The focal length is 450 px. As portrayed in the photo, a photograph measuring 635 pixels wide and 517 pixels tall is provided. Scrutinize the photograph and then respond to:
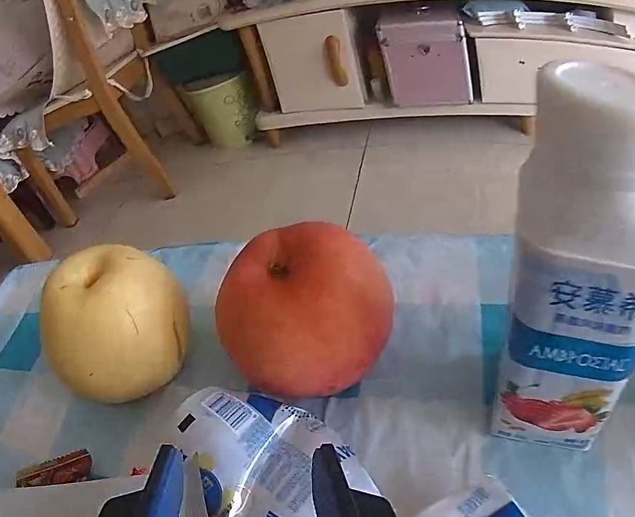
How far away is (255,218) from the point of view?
1.137 m

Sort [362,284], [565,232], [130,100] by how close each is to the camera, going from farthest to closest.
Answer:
[130,100]
[362,284]
[565,232]

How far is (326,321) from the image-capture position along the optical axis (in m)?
0.166

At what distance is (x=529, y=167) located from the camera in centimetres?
11.5

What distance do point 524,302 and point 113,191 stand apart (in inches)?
63.62

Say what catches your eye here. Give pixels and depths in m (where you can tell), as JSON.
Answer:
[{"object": "orange-red apple", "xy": [304, 306], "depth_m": 0.165}, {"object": "clear-white MAGIC wrapper", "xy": [264, 482]}, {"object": "white yogurt bottle", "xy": [589, 270], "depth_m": 0.099}]

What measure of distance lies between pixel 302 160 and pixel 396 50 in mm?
431

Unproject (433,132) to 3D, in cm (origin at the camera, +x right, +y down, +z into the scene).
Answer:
(34.3, -37.7, 126.9)

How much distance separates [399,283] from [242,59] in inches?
47.92

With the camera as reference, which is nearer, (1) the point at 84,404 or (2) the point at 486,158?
(1) the point at 84,404

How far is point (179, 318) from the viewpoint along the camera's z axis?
0.209 m

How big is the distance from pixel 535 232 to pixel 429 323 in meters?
0.114

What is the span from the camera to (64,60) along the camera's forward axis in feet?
3.290

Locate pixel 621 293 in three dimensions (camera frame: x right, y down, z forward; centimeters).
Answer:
(8.0, 0.5, 9.8)

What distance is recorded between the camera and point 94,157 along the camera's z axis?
5.367ft

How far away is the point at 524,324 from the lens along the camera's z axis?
123mm

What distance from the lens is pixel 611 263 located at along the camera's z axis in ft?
0.311

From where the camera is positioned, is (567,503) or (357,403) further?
(357,403)
